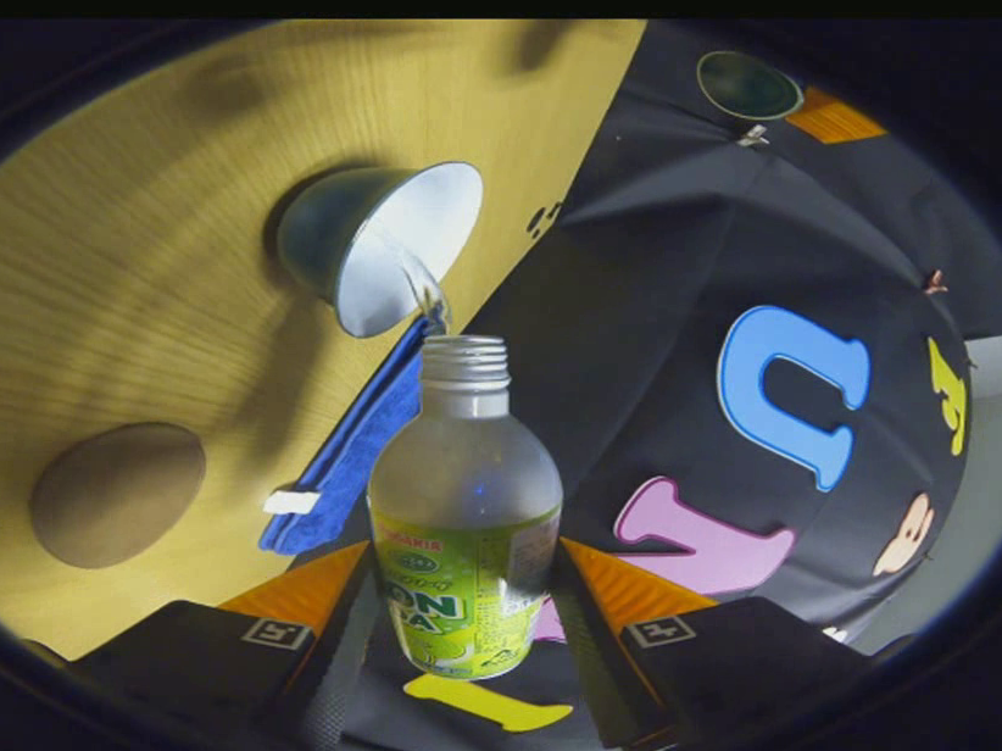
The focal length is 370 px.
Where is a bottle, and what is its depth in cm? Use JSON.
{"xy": [465, 479], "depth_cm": 10.5}
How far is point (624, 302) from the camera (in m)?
0.50
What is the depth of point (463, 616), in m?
0.11
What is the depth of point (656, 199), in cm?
43.0
